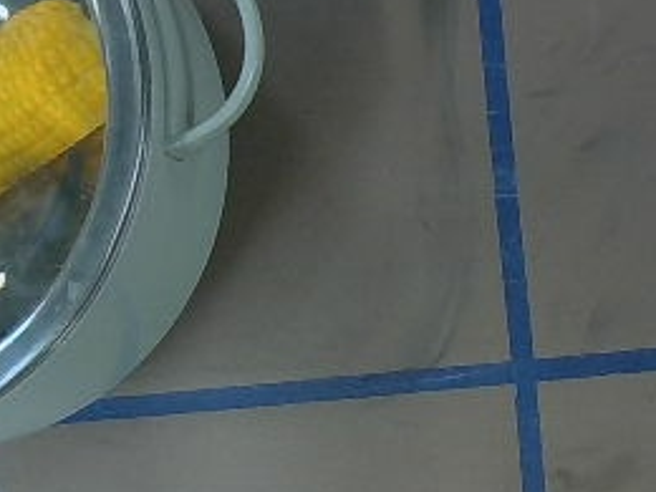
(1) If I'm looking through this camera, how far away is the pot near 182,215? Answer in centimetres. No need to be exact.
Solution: 45 centimetres
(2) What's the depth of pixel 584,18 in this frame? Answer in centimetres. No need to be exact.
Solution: 50 centimetres
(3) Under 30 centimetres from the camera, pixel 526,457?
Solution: no
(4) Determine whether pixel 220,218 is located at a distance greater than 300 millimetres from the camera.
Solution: yes
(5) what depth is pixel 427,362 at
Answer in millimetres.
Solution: 504 millimetres
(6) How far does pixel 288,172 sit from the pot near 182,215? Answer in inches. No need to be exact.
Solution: 3 inches
